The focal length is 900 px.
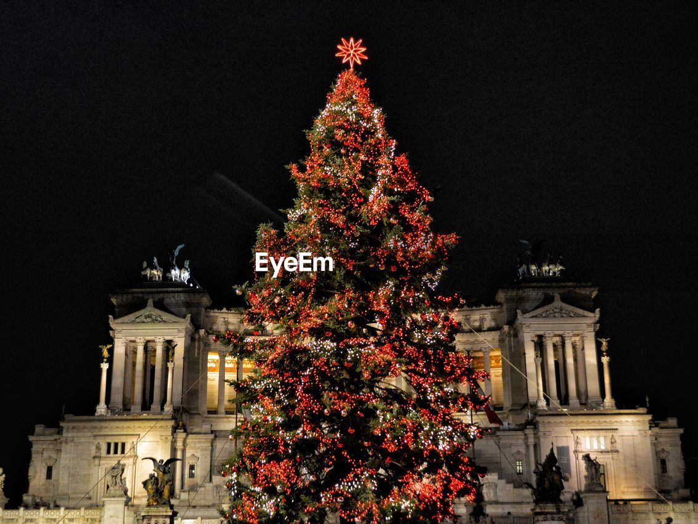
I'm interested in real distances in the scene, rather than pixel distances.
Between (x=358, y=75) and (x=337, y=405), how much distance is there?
15.6 m

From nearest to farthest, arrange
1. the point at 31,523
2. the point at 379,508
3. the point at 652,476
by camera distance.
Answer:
the point at 379,508, the point at 31,523, the point at 652,476

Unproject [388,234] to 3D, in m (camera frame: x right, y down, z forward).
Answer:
(1.60, -1.11, 35.77)

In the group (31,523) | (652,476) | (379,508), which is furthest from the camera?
(652,476)

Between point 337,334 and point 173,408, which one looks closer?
point 337,334

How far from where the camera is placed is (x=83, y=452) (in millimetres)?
69010

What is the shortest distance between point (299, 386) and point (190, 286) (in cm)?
4647

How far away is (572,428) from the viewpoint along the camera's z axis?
6939cm

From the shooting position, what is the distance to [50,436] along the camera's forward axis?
70.0 meters

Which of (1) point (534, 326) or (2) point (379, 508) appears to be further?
(1) point (534, 326)

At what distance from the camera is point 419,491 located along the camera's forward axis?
109 feet

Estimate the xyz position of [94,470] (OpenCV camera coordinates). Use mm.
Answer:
(-19448, 15878, 68566)

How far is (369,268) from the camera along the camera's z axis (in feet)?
119

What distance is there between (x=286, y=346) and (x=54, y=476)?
138ft

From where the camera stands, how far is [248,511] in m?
33.1

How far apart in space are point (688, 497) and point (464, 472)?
33.7m

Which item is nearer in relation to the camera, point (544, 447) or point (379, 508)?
point (379, 508)

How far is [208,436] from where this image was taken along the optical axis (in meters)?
70.1

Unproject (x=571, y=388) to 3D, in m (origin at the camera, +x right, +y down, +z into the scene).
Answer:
(18.39, 10.44, 74.07)

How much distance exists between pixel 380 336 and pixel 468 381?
3846mm

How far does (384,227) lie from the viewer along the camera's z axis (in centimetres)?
3649

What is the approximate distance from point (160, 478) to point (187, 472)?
80.4 ft

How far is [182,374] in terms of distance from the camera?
75.4 meters
